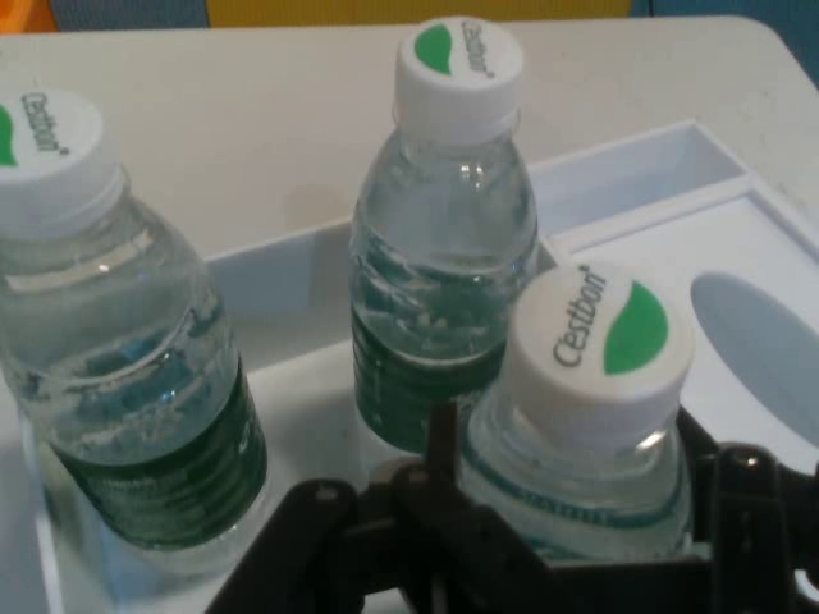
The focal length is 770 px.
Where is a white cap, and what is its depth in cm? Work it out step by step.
Pixel: (458, 67)
Edges: (395, 74), (517, 87)
Apparent span = √((517 − 395)² + (87 − 74)²) = 123 px
True span ≈ 2.9 cm
Distance = focal length × true span ÷ apparent span = 770 × 2.9 ÷ 123 = 18.2 cm
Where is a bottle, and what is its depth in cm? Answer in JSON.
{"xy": [444, 223], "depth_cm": 20.7}
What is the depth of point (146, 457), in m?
0.21
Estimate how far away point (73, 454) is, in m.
0.21
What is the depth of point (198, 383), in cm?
20.9
